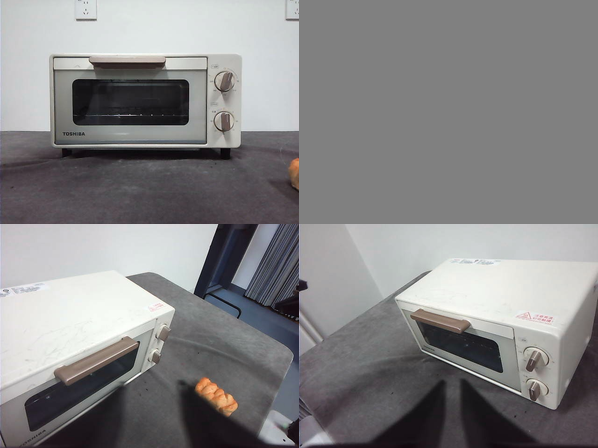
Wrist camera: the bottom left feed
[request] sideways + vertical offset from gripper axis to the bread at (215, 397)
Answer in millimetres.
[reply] Right by 152 mm, down by 248 mm.
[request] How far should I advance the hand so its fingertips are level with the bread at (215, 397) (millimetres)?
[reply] 327 mm.
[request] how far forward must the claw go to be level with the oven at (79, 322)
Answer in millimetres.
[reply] 231 mm.
